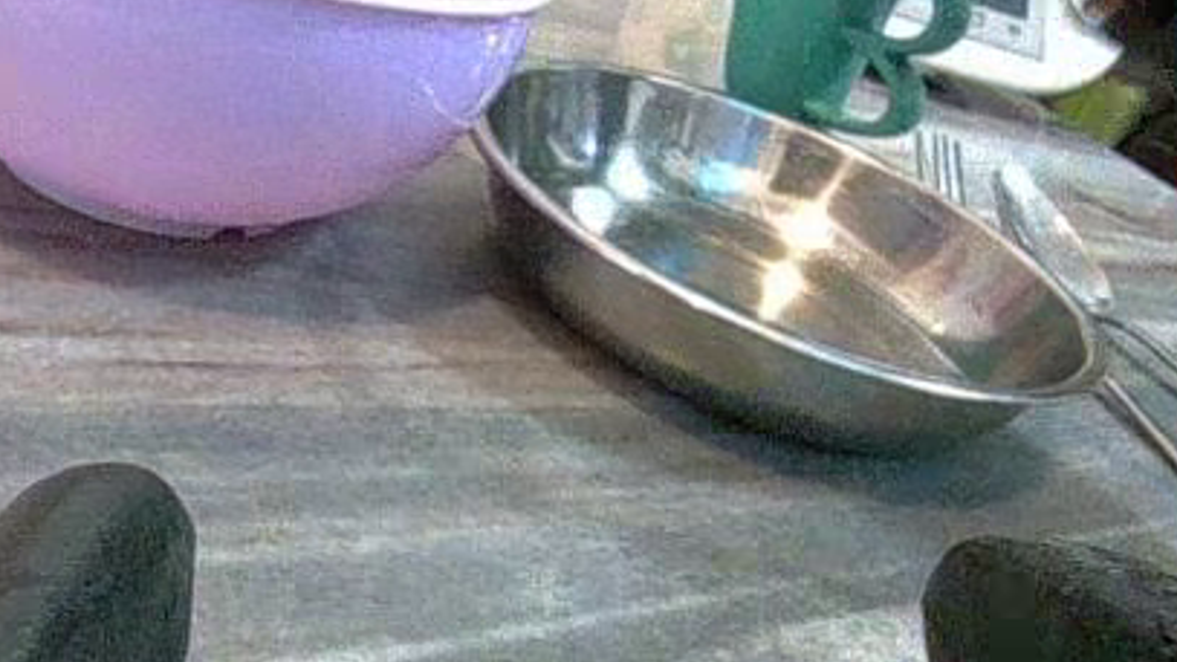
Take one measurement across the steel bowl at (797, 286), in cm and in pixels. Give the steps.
Actual span ≈ 12.9 cm
Edges: (478, 150), (1058, 398)
Span in the image = √((1058 − 478)² + (398 − 150)²) = 631 px
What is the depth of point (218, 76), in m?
0.184
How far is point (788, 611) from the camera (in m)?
0.200
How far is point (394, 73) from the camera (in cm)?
19.1
